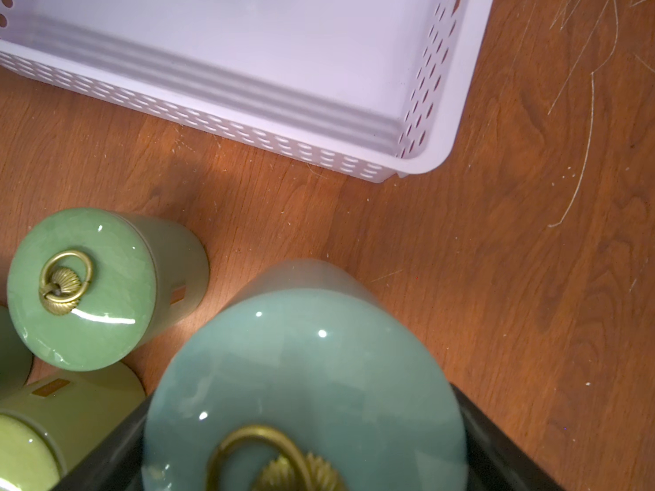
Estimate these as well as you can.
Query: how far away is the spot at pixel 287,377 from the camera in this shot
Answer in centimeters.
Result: 6.6 cm.
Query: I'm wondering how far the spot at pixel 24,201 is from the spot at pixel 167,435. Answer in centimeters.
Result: 26.7 cm.
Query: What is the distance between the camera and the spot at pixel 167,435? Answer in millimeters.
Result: 66 mm.
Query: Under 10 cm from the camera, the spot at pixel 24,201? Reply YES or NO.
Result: NO.
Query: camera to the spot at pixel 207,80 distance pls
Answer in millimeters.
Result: 221 mm.
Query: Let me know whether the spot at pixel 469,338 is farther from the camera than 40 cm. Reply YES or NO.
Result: NO.
